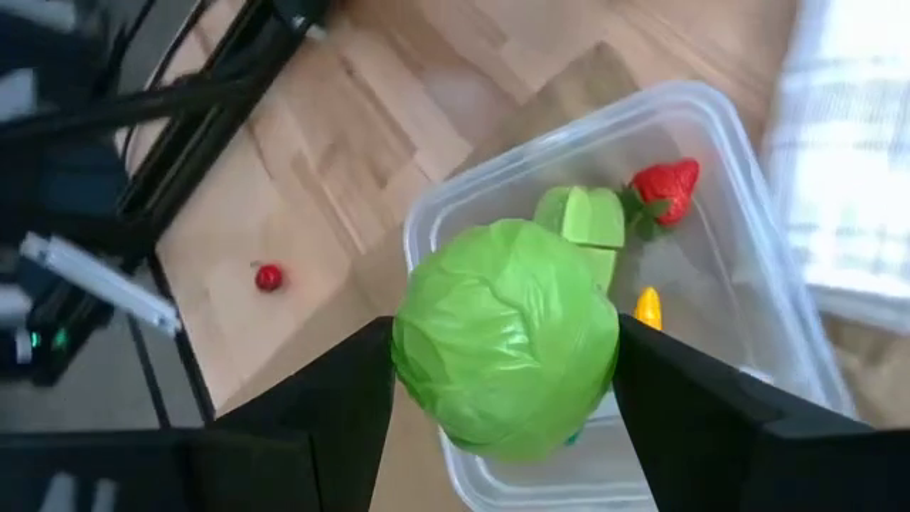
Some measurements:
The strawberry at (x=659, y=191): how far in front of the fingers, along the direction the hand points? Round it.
around 0.13 m

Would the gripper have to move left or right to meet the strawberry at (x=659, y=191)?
right

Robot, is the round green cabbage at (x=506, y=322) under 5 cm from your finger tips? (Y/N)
Y

